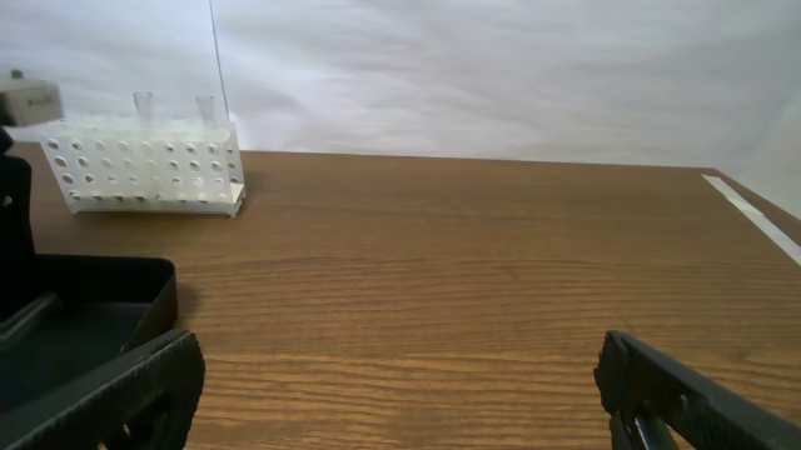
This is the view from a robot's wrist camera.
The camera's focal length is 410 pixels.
If you want to line up with the tray @ (125, 270), is it a left or a right move?
a: right
b: left

b

find the forward offset of the tray @ (125, 270) from the fingertips along the approach axis
a: 7.5 inches
b: 1.6 inches
c: 0.7 inches
d: 3.4 inches

a

How far away along the pointing direction is the rack @ (143, 169) from the gripper fingertips?
a: 27.5 inches
b: 12.9 inches

b

